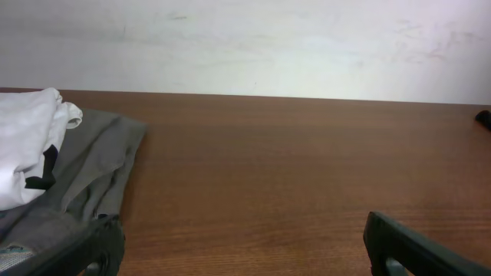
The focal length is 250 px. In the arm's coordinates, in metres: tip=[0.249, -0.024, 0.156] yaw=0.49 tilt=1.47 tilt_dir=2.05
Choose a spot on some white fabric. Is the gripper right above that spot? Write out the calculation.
White fabric: at (36, 116)
Spot straight below the gripper: below the picture
Error right in the picture ≈ -0.248 m
Error up in the picture ≈ 0.205 m
Picture right, in the arm's axes = (cos(yaw), sin(yaw)) = (cos(0.49), sin(0.49)) = (0.882, 0.471)
Picture up, in the arm's axes = (-sin(yaw), cos(yaw)) = (-0.471, 0.882)
Move = error right * picture right + error up * picture up = -0.248 * (0.882, 0.471) + 0.205 * (-0.471, 0.882) = (-0.315, 0.064) m
Goal = tip + move = (0.249, -0.024) + (-0.315, 0.064) = (-0.066, 0.040) m
Distance to move = sqrt((-0.315)^2 + 0.064^2) = 0.321 m
Lined up (within 0.02 m)? 0.321 >= 0.02, so no
